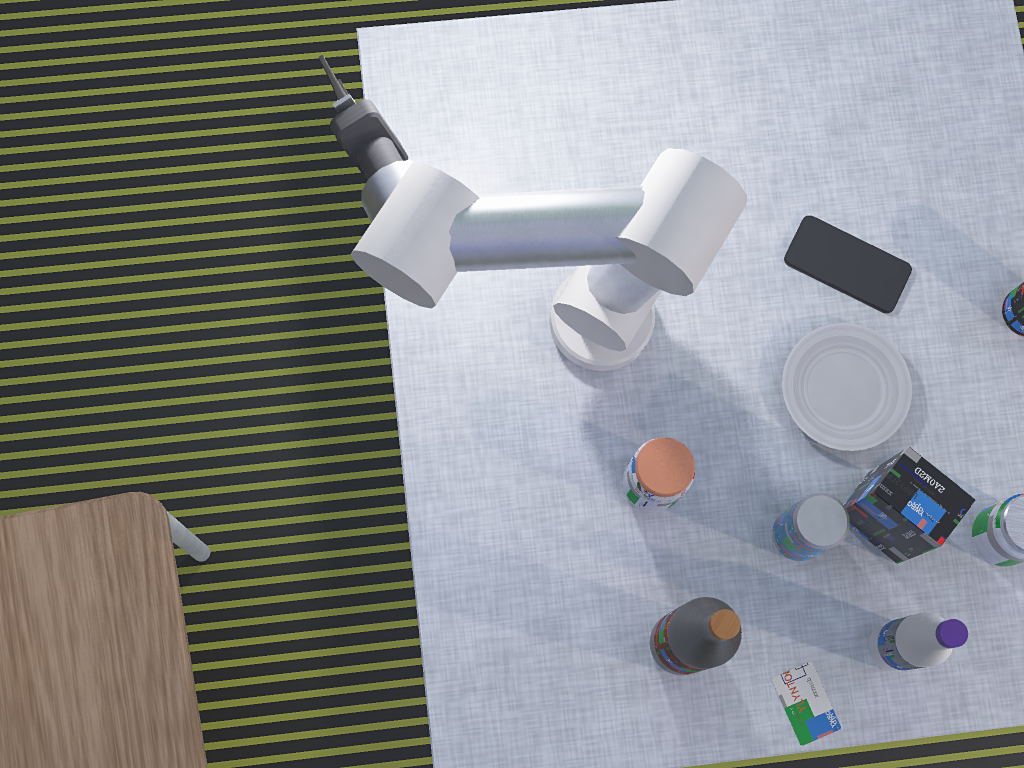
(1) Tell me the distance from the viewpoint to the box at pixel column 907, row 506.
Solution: Approx. 5.7 ft
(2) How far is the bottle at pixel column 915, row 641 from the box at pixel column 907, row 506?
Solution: Approx. 0.5 ft
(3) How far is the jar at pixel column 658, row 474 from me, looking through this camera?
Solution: Approx. 5.9 ft
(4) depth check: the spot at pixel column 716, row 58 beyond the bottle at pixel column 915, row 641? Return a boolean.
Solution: True
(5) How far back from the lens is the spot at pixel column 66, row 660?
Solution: Approx. 6.6 ft
